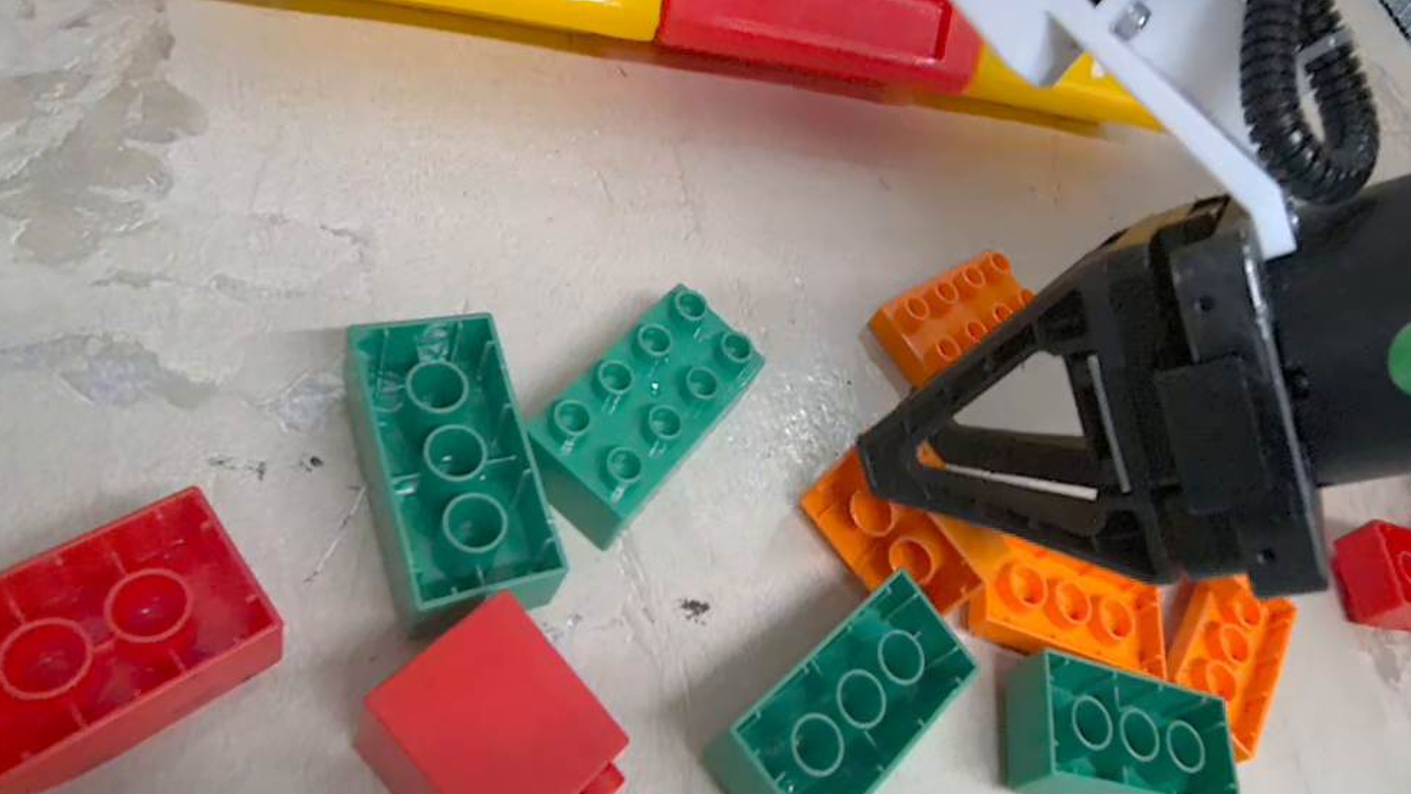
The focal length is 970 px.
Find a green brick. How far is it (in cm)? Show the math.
Location: (829, 731)
Opposite edges: (797, 667), (891, 768)
Size in pixels = √((891 − 797)² + (768 − 667)²) = 138 px
Physical size ≈ 3.1 cm
Depth = focal length × physical size ÷ size in pixels = 970 × 3.1 ÷ 138 = 21.8 cm
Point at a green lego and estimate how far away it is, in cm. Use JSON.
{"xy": [1116, 744], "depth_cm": 26.0}
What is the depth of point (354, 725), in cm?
19.8
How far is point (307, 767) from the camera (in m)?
0.192
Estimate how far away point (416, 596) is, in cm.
19.2
